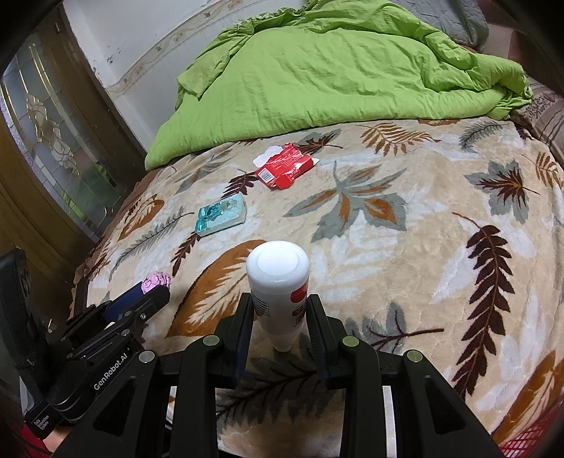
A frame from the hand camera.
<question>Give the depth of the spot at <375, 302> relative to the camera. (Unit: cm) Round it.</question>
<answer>16</answer>
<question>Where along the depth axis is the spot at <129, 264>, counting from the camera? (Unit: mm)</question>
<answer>350</answer>
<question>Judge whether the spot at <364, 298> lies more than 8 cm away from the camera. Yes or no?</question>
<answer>yes</answer>
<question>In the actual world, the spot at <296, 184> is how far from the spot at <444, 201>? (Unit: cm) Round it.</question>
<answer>21</answer>
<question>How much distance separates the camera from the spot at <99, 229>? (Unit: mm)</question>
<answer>775</answer>
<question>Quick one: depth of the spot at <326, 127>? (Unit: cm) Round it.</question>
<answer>43</answer>
